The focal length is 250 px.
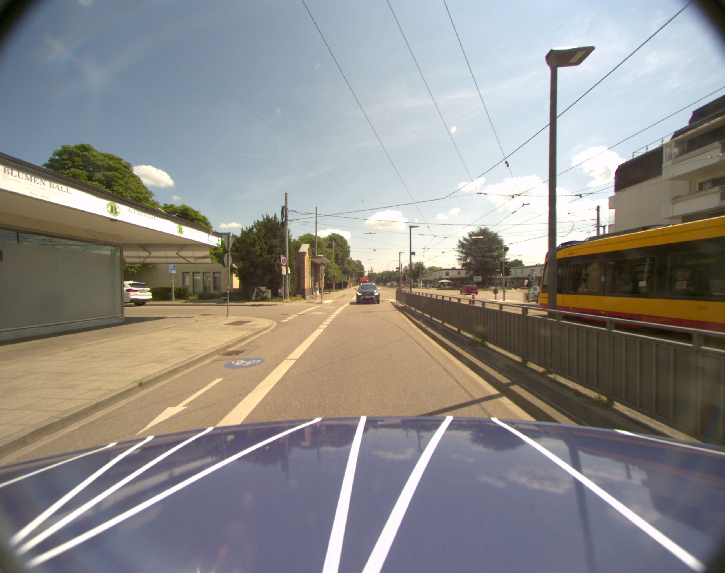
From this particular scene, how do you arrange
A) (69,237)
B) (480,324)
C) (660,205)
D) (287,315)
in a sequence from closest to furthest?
(480,324) → (69,237) → (287,315) → (660,205)

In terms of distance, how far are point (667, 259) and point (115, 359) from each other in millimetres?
14249

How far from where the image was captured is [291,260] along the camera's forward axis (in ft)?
70.4

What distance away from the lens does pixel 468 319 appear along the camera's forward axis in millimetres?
6214

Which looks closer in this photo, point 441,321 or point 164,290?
point 441,321

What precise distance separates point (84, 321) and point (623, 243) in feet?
56.9

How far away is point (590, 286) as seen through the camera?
995 cm

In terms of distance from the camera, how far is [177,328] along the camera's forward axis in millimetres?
8960

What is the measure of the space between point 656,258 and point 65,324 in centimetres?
1728

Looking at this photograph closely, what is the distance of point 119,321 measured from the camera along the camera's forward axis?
8.74 meters

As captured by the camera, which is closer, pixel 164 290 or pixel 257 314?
pixel 257 314

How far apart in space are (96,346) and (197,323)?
3.75m

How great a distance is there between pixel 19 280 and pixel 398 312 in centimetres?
1264

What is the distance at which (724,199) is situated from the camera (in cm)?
1552

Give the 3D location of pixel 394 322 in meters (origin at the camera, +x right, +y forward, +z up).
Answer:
(1.24, 10.22, -1.32)

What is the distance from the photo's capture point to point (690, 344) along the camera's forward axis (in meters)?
7.15

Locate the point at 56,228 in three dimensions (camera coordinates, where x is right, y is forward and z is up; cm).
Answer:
(-840, 696, 165)

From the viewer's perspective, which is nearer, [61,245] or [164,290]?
[61,245]

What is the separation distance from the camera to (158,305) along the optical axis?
17.8 m

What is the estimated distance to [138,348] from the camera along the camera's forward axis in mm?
6343

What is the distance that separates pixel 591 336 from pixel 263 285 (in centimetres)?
1973

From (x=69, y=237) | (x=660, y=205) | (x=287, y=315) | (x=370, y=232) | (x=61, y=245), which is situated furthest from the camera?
(x=370, y=232)

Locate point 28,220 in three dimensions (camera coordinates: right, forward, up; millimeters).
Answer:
(-8079, 6129, 1642)
